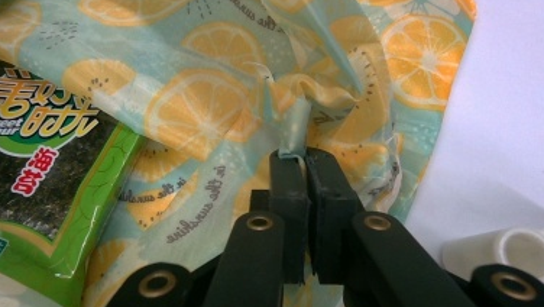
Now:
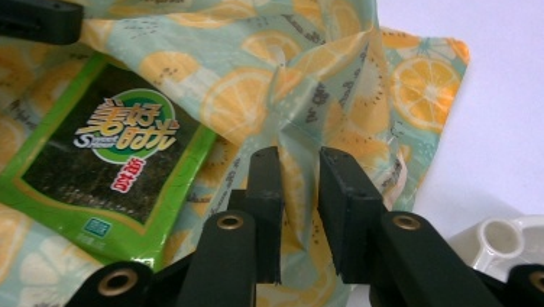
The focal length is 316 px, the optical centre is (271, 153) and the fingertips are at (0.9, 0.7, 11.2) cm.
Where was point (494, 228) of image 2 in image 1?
[517, 241]
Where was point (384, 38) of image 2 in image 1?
out of view
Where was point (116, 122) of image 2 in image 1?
[20, 100]
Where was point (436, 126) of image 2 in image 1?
[437, 103]
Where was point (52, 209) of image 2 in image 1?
out of view
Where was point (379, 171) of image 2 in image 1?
[372, 178]
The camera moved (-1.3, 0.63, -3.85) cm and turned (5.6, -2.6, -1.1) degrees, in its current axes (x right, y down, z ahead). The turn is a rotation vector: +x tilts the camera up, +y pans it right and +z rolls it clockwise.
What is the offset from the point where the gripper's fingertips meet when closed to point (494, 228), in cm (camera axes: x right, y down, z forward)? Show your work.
In image 1: (517, 241)
Lens distortion: small
With the camera's turn undone = (517, 241) rotated by (-5.6, 2.6, 1.1) degrees = (548, 285)
Disparity in y = 285 - 228 = 57 px
Pixels from centre = 285 - 153 = 132 px
Depth = (focal length · move down - pixels from centre · move ahead) / disparity = (316 · 0.63 - 132 · (-3.85)) / 57 = (199.08 - (-508.2)) / 57 = 707.28 / 57 = 12.4 cm
Right of the camera ≈ 8.9 cm
Down from the camera ≈ 3.0 cm
From the fingertips = (right, down, depth) - fingertips = (8.9, 3.0, 12.4) - (0.9, 0.7, 11.2) = (8.0, 2.3, 1.2) cm
Between the fingers? no
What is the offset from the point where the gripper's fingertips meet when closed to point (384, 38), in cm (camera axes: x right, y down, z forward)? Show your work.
In image 1: out of view, so can't triangulate
Depth ≈ 20.2 cm
Right of the camera = (x - centre x) · depth / focal length = (384 - 271) · 20.2 / 316 = 7.2 cm
Down from the camera = (y - centre y) · depth / focal length = (38 - 153) · 20.2 / 316 = -7.4 cm
From the fingertips = (right, down, depth) - fingertips = (7.2, -7.4, 20.2) - (0.9, 0.7, 11.2) = (6.3, -8.1, 9.0) cm
Between the fingers? no
